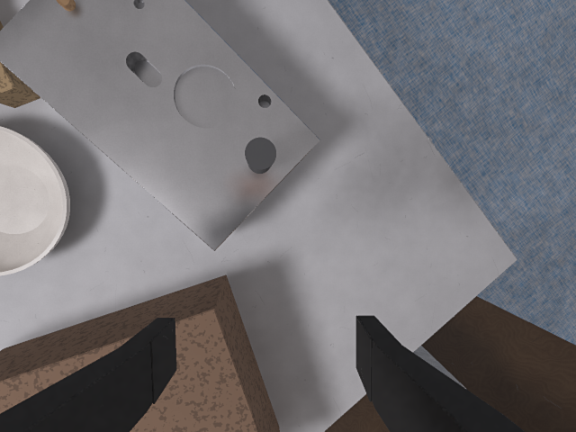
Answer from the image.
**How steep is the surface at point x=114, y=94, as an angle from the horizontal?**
Roughly 0 degrees

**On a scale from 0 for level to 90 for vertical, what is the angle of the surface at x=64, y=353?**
Roughly 90 degrees

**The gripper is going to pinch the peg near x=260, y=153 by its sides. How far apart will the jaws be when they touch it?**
Roughly 0.02 metres

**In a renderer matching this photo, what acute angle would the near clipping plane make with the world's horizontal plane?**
Roughly 8 degrees

